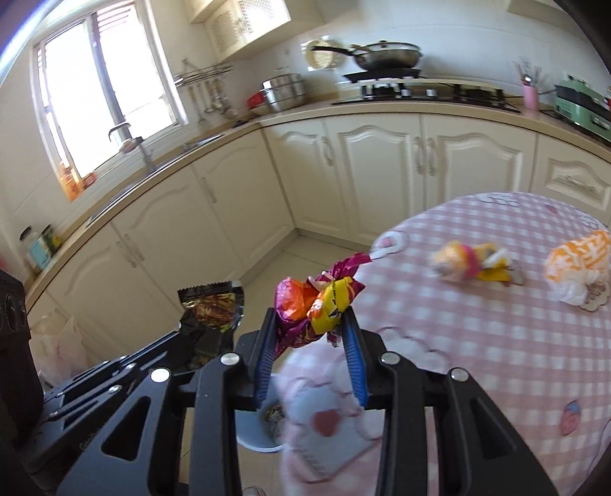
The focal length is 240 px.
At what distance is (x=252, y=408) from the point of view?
6.6 cm

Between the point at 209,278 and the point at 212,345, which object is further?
the point at 209,278

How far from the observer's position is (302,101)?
1277mm

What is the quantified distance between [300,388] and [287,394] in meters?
0.015

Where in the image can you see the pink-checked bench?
(477, 324)

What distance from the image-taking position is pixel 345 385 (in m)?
0.153

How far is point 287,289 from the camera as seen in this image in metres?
0.125

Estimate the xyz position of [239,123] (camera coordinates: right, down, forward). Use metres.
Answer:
(-0.440, -0.845, 1.291)

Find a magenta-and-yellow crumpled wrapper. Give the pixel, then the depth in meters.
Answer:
[317,301], 0.112 meters

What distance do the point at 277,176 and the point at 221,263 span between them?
583 mm

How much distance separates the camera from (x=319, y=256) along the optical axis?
137.8 cm

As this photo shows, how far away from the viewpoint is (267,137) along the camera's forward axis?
3.706 feet

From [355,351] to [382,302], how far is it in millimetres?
124

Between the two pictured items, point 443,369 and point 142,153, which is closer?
point 443,369

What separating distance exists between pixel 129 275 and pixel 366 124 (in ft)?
3.718

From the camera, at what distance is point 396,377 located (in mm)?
67

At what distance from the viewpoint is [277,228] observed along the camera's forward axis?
1.406 meters

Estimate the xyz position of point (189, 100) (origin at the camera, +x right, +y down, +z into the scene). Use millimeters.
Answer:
(-807, -1063, 1201)

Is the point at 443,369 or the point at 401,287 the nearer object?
the point at 443,369
